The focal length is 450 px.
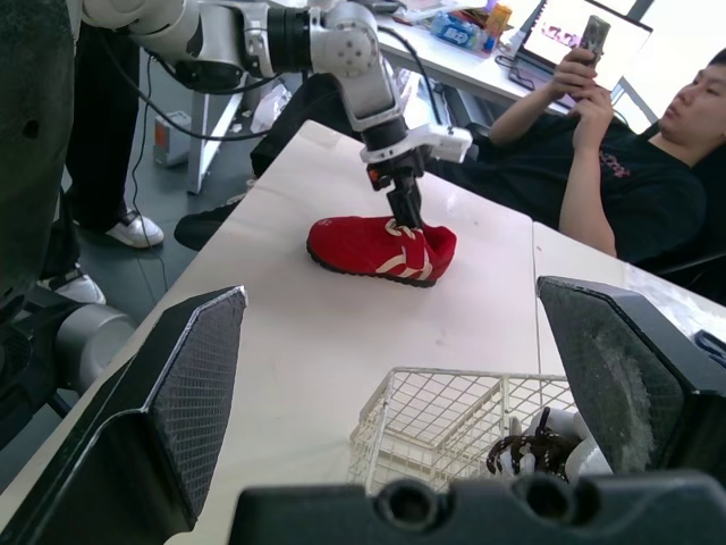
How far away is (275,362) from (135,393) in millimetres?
338

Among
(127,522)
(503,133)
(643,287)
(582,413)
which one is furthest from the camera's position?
(503,133)

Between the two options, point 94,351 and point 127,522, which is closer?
point 127,522

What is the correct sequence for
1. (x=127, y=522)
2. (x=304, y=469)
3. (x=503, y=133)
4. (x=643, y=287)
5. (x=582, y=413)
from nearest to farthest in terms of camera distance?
(x=127, y=522) < (x=582, y=413) < (x=304, y=469) < (x=643, y=287) < (x=503, y=133)

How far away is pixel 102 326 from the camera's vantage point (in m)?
0.445

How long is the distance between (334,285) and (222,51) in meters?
0.243

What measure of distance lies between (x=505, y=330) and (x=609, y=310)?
1.506 feet

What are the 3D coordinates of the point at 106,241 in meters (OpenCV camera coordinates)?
(-0.712, -0.080, 1.218)

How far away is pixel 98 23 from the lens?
321 mm

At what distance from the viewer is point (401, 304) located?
48.8 cm

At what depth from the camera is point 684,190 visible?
2.782 ft

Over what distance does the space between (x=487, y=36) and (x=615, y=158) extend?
1.803 ft

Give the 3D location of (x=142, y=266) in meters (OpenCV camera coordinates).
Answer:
(-0.603, -0.011, 1.202)

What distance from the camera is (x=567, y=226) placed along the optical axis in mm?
870

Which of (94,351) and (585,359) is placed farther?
(94,351)

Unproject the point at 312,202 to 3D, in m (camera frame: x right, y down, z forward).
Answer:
(-0.064, -0.084, 0.553)

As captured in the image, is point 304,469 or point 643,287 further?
point 643,287

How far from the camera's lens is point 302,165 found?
0.598 m

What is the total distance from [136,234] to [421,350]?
3.367 feet

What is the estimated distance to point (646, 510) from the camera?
0.132 ft

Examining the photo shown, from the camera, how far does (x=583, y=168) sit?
873mm

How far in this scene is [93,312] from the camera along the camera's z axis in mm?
455

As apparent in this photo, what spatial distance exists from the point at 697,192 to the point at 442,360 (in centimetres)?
72.6
